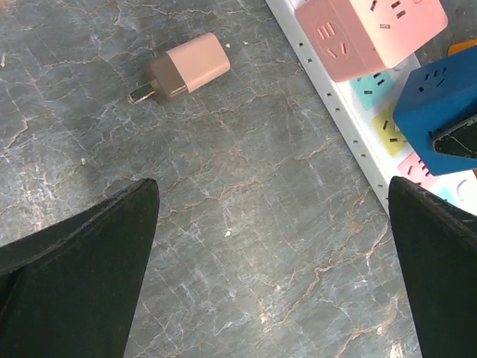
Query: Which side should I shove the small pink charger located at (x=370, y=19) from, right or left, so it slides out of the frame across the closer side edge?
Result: Left.
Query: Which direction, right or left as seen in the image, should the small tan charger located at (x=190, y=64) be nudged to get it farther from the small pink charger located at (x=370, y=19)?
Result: Left.
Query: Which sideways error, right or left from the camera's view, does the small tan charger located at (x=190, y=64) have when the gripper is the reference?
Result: Left.
